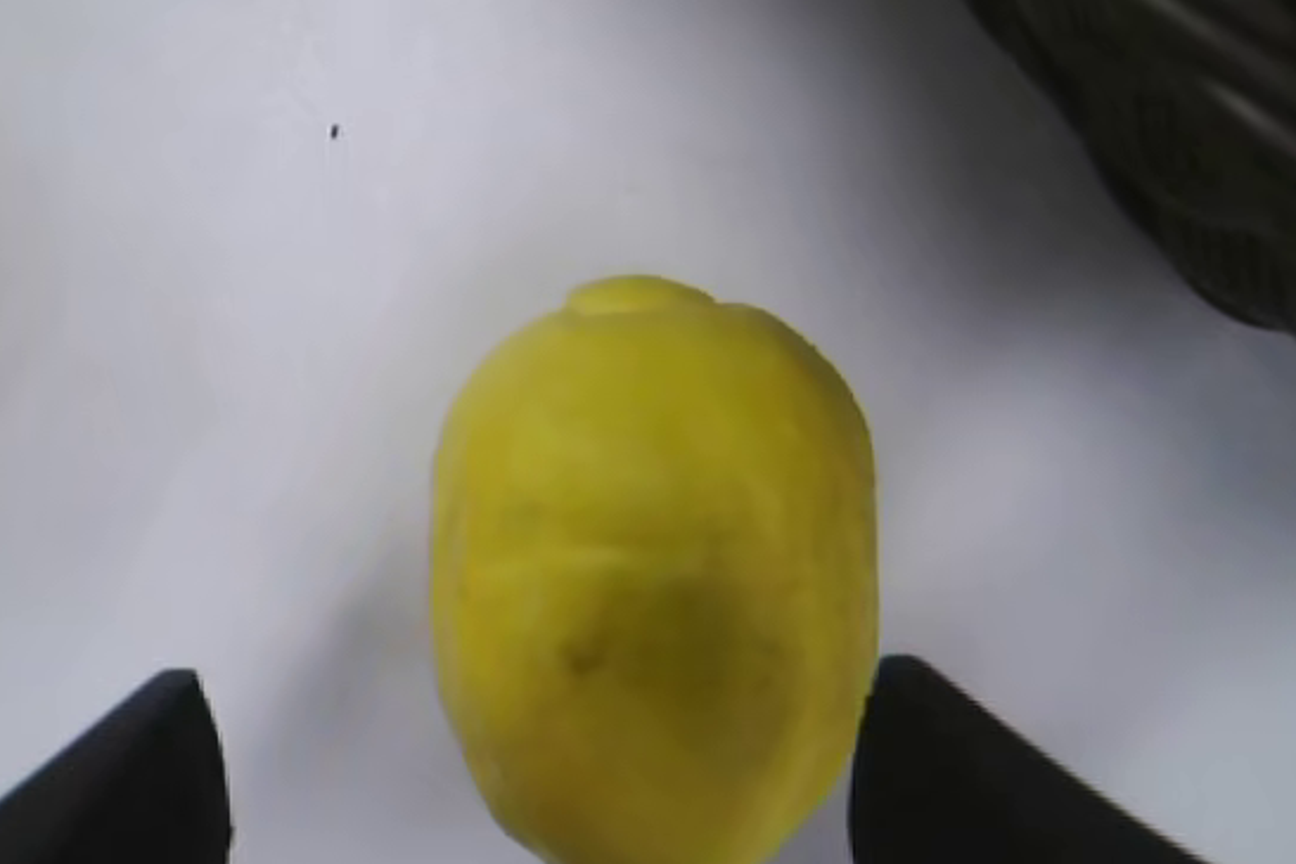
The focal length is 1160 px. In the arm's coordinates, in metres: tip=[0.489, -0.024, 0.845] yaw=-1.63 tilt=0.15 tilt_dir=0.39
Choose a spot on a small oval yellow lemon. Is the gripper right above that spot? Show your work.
Small oval yellow lemon: pixel (652, 588)
Going straight down, the gripper lands at: (551, 708)
Gap right in the image ≈ 0.011 m
Gap up in the image ≈ 0.015 m
Image right, in the arm's axes = (cos(yaw), sin(yaw)) = (cos(-1.63), sin(-1.63)) = (-0.059, -0.998)
Image up, in the arm's axes = (-sin(yaw), cos(yaw)) = (0.998, -0.059)
Move = gap right * image right + gap up * image up = 0.011 * (-0.059, -0.998) + 0.015 * (0.998, -0.059) = (0.014, -0.012) m
Goal = tip + move = (0.489, -0.024) + (0.014, -0.012) = (0.503, -0.036) m
Distance to move = sqrt(0.014^2 + (-0.012)^2) = 0.018 m
Lined up (within 0.02 m)? 0.018 < 0.02, so yes
